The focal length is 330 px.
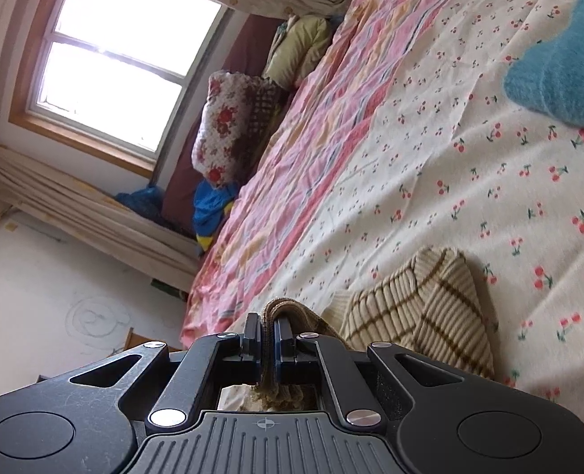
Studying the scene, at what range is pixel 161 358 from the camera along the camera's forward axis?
78 millimetres

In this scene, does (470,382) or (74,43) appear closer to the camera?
(470,382)

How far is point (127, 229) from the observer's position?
220.5 centimetres

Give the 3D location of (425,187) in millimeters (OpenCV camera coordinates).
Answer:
(137, -50, 320)

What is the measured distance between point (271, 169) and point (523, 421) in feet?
3.099

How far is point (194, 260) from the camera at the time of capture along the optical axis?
2341 millimetres

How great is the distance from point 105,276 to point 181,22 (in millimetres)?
1968

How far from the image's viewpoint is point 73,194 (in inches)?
83.15

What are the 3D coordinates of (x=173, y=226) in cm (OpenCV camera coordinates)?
(-88.2, -8.0, 238.5)

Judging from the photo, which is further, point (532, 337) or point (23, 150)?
point (23, 150)

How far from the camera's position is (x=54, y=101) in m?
2.067

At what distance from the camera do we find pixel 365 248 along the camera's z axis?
39.1cm

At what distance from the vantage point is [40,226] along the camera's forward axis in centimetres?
218.5

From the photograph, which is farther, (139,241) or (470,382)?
(139,241)

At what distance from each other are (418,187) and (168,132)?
2245mm

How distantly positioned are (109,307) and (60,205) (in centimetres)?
88.5

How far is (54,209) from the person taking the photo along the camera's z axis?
211.4 cm

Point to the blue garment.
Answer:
(574, 65)

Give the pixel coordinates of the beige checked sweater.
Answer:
[413, 311]
